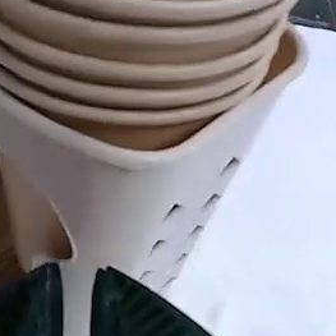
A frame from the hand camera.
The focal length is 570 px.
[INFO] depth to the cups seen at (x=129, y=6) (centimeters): 9.8
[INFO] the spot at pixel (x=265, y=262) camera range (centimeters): 30.3
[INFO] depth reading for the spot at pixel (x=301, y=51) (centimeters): 14.4
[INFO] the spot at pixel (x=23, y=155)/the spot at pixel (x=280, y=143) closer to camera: spot at pixel (x=23, y=155)
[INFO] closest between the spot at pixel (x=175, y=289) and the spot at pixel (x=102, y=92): spot at pixel (x=102, y=92)
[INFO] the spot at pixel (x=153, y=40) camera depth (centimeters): 10.3
